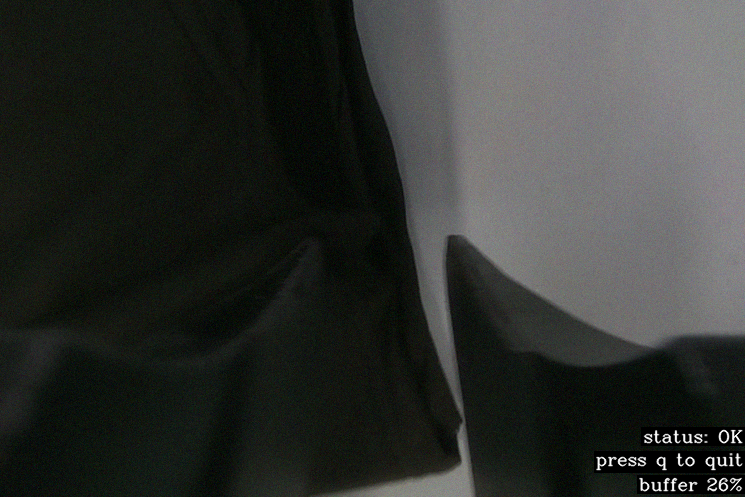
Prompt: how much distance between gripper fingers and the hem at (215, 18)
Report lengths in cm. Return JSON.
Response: {"answer_cm": 7.8}

